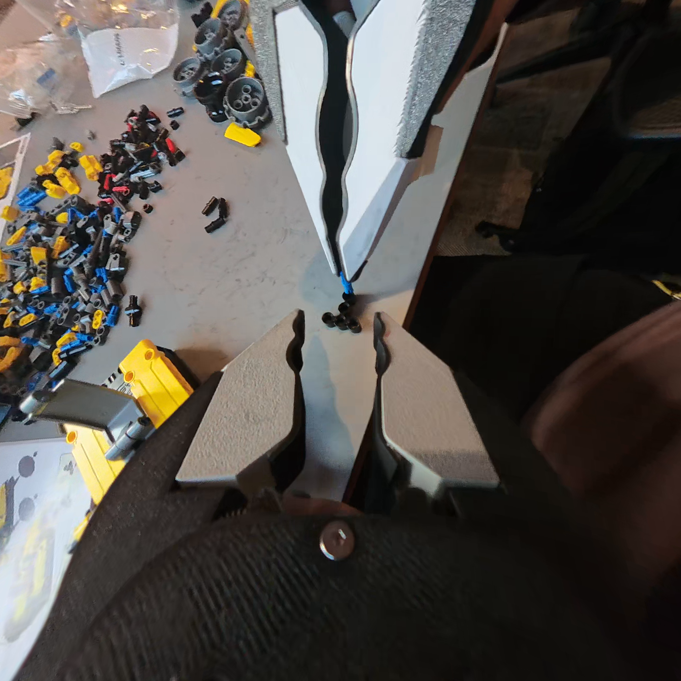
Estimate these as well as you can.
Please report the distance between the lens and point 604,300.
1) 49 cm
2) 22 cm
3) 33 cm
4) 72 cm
2
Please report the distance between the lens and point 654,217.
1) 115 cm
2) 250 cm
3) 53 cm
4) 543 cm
3
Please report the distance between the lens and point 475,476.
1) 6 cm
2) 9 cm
1
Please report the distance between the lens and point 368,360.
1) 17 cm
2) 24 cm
1
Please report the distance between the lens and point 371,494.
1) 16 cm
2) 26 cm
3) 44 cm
1
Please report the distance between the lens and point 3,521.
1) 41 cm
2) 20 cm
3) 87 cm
2
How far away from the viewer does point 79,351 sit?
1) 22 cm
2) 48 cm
1
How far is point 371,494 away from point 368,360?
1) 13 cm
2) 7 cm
2
